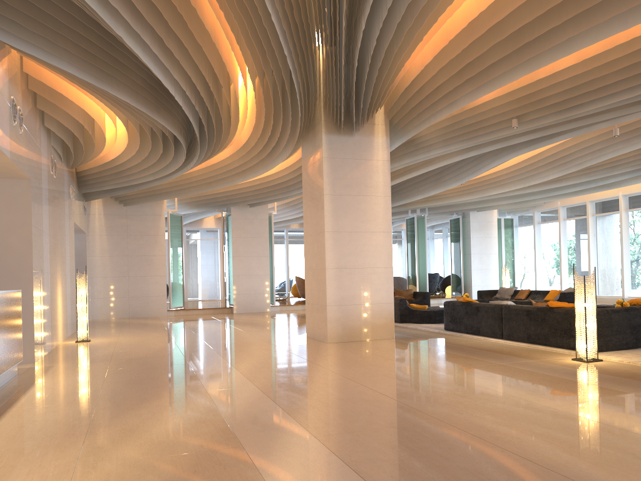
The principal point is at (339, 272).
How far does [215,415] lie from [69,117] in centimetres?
724

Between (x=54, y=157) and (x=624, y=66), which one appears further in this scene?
(x=54, y=157)

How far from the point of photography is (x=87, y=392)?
564 centimetres

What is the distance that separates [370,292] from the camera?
960 cm

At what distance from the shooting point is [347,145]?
31.2ft

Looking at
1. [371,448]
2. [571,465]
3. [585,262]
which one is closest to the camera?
[571,465]

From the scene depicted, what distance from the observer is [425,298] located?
16.9 metres

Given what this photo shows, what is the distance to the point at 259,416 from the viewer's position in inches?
176

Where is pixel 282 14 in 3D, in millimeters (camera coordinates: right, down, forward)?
(-556, -2511, 5408)

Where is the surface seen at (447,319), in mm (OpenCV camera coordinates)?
(2068, 901, 10615)

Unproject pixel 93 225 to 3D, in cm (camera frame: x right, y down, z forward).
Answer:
(-761, -145, 1716)

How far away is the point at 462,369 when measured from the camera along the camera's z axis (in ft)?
21.1

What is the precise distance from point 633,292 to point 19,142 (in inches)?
680

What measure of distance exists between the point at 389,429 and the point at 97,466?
1.91m

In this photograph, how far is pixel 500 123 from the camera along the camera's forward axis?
9532 mm

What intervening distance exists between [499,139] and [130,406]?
8348 millimetres

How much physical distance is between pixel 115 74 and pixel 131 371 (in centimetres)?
369

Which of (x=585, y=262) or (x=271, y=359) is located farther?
(x=585, y=262)

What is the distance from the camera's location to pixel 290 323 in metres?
13.7

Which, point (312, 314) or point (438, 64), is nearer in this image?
point (438, 64)

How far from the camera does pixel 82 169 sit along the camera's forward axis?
13.8m

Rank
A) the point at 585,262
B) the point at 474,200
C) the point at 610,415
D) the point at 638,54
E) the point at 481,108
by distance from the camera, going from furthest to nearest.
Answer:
the point at 585,262, the point at 474,200, the point at 481,108, the point at 638,54, the point at 610,415

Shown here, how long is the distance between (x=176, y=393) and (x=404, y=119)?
6124mm
